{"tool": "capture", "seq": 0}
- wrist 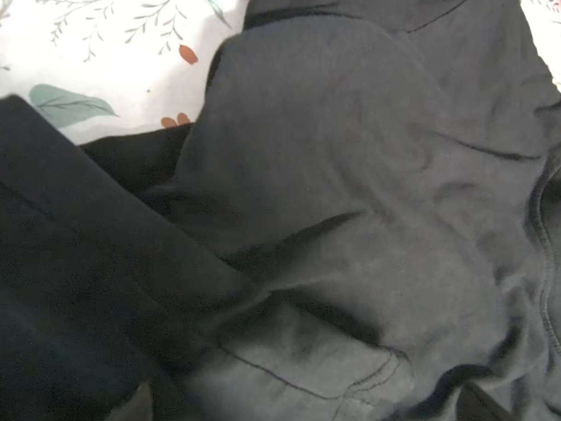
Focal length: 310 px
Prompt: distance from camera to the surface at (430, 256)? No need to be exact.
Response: 0.18 m

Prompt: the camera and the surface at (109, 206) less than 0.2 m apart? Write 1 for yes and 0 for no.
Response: 1

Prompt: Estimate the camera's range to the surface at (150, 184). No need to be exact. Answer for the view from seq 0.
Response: 0.14 m

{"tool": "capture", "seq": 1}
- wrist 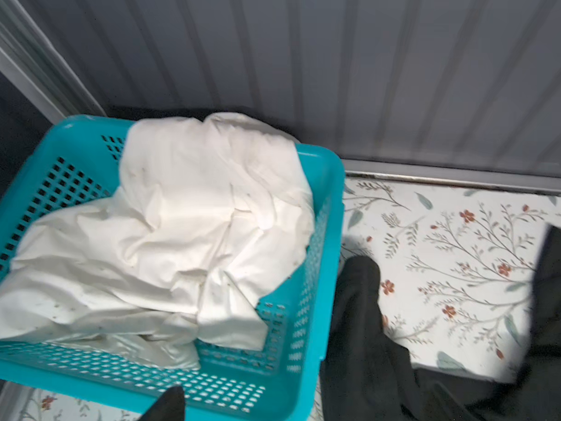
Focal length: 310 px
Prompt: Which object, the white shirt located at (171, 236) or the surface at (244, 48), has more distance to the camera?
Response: the white shirt located at (171, 236)

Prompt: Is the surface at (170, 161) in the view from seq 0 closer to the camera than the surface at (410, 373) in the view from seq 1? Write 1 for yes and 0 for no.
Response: 1

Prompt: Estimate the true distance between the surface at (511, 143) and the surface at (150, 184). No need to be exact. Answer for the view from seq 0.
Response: 0.22 m

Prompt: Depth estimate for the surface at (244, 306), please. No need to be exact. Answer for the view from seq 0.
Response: 0.14 m

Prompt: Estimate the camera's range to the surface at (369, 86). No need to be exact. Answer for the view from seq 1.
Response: 0.37 m

